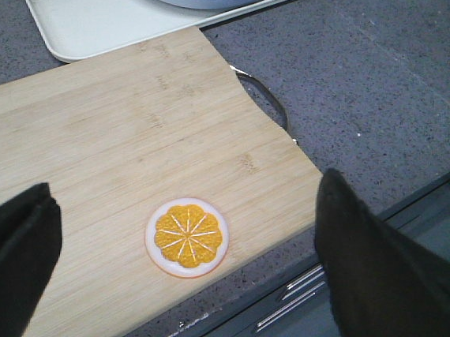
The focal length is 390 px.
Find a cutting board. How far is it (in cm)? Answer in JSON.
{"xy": [129, 129], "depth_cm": 33.1}
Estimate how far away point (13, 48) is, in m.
0.41
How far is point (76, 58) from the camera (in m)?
0.38
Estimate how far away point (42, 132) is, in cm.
32.5
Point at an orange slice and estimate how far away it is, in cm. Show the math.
Pixel: (187, 234)
Opposite edges: (145, 237), (228, 237)
Size in the image = 228 − 145 = 83 px
True size ≈ 5.8 cm
Distance = focal length × true size / size in the image = 390 × 5.8 / 83 = 27.3 cm
